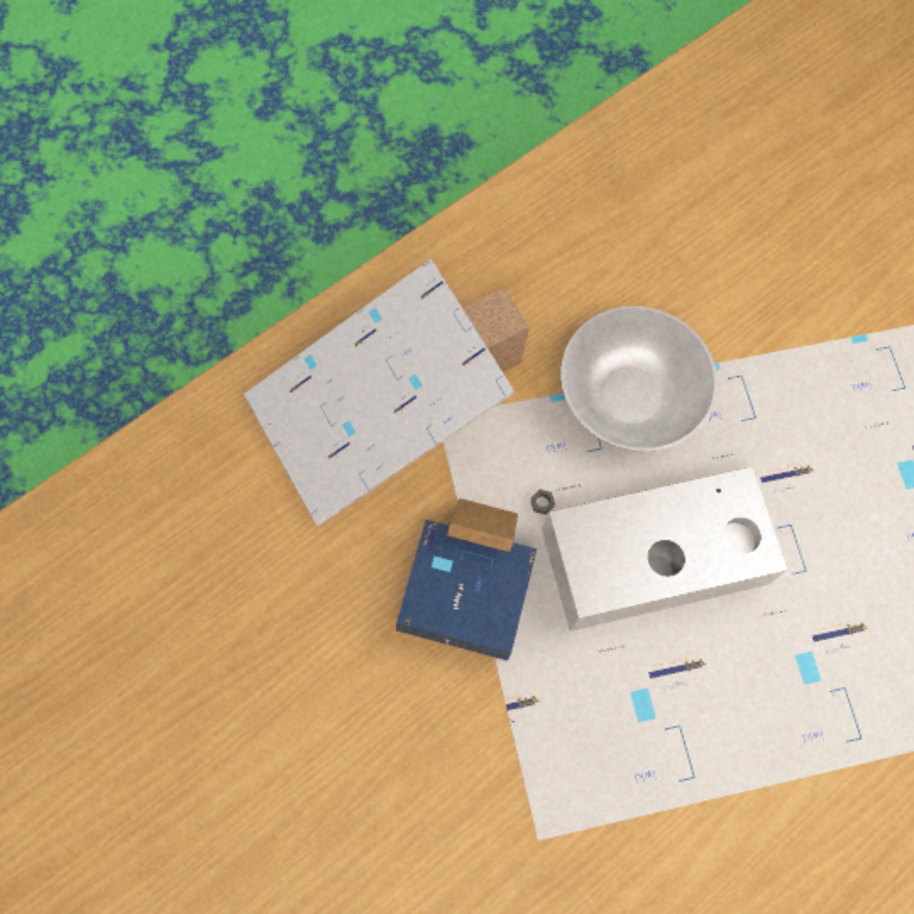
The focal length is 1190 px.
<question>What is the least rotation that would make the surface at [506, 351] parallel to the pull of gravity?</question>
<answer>0°</answer>
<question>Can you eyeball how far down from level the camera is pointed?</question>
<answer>70°</answer>
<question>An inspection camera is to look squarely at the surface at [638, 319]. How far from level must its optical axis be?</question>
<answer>25°</answer>
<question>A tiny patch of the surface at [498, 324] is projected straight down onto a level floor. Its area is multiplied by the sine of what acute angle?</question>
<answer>90°</answer>
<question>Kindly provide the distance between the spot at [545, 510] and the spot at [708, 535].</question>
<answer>6 in</answer>
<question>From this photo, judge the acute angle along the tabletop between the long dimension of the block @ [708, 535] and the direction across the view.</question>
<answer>14°</answer>
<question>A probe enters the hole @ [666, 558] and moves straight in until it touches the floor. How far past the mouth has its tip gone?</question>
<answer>2 in</answer>
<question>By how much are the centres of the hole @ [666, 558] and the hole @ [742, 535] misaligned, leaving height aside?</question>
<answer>3 in</answer>
